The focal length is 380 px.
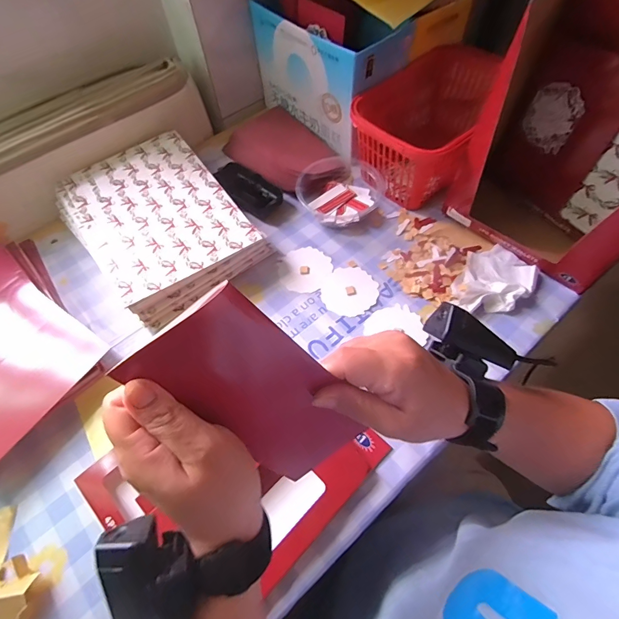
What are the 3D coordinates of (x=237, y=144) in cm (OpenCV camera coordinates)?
(-11.6, -26.6, 60.6)

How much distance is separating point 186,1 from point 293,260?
372 millimetres

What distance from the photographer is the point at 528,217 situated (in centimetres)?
51.0

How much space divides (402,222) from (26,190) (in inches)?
20.80

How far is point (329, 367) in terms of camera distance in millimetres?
238

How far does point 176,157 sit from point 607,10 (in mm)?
508

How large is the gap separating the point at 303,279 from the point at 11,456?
0.36m

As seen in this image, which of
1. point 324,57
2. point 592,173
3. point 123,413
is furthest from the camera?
point 324,57

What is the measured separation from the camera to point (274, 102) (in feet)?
2.13

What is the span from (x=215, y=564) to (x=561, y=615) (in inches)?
7.72

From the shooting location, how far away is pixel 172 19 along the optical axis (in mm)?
559

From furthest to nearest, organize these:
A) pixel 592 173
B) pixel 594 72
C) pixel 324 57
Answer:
pixel 324 57, pixel 592 173, pixel 594 72

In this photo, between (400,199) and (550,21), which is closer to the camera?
(550,21)

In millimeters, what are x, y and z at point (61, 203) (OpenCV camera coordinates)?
(-339, -145, 515)

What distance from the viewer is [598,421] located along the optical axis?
1.015 feet

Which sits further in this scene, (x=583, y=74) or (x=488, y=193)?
(x=488, y=193)

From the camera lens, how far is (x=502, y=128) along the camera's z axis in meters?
0.48

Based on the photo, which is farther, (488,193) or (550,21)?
(488,193)

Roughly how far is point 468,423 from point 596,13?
41.0cm

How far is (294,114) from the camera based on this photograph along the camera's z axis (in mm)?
615

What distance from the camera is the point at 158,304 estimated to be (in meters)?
0.43

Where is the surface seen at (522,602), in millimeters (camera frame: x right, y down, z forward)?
(129, 177, 227)

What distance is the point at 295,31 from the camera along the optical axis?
492mm
